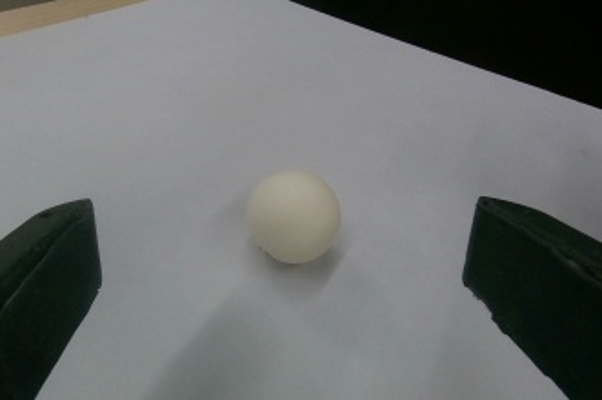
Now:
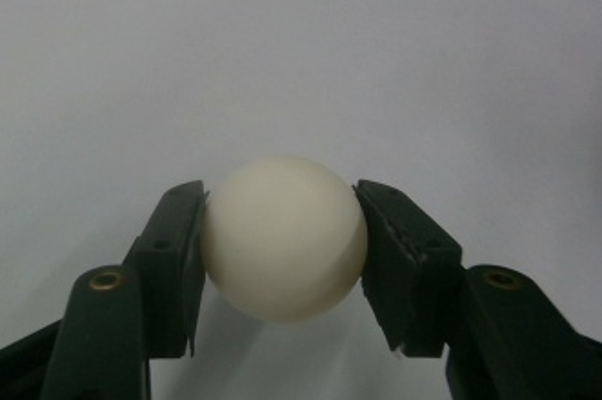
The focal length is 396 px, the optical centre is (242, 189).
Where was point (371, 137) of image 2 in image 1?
[378, 188]
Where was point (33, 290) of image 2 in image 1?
[120, 266]
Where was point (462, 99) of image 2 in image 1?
[455, 167]
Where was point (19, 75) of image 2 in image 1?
[115, 128]
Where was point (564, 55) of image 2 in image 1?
[546, 141]
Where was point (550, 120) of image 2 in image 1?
[530, 188]
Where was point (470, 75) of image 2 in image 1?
[463, 150]
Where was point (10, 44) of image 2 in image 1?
[110, 107]
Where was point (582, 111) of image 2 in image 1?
[559, 184]
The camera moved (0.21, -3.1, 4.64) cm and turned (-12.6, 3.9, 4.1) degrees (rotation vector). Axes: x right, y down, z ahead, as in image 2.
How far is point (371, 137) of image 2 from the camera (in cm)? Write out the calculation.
In image 1: (378, 188)
Lens distortion: small
Corrected for the turn = (378, 188) rotated by (12.6, -3.9, -4.1) degrees = (348, 91)
Shift in y = 91 - 137 = -46 px
Pixels from centre = 91 - 189 = -98 px
Depth = (focal length * move down - pixels from centre * move ahead) / shift = (396 * (-3.1) - (-98) * 4.64) / (-46) = (-1227.6 - (-454.72)) / (-46) = -772.88 / (-46) = 16.8 cm
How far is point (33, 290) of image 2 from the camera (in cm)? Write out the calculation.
In image 1: (120, 266)
Lens distortion: small
Corrected for the turn = (120, 266) rotated by (12.6, -3.9, -4.1) degrees = (95, 188)
Shift in y = 188 - 290 = -102 px
Pixels from centre = 188 - 189 = -1 px
Depth = (focal length * move down - pixels from centre * move ahead) / shift = (396 * (-3.1) - (-1) * 4.64) / (-102) = (-1227.6 - (-4.64)) / (-102) = -1222.96 / (-102) = 12.0 cm
